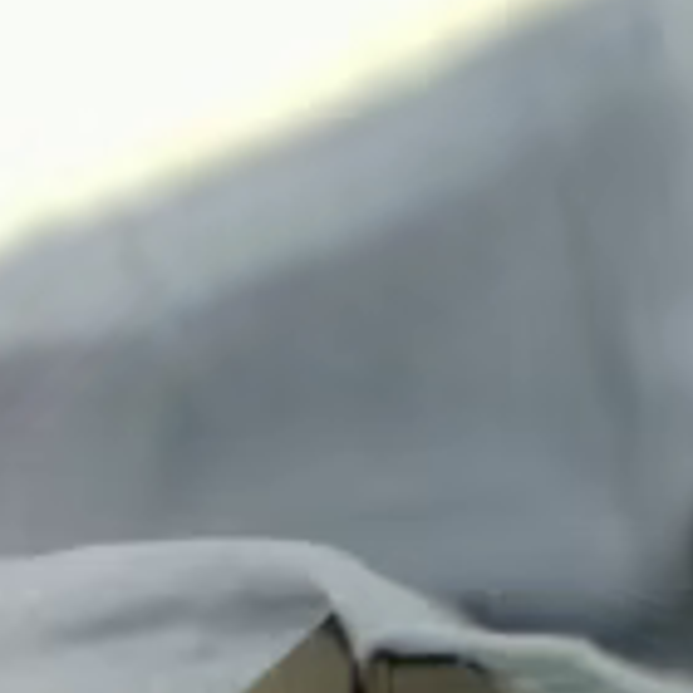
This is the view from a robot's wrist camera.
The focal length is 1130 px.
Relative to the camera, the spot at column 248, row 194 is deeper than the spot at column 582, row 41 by 48 mm.
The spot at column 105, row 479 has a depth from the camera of 372 mm.
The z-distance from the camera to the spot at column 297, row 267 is 346 mm.
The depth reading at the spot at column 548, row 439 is 312 mm.
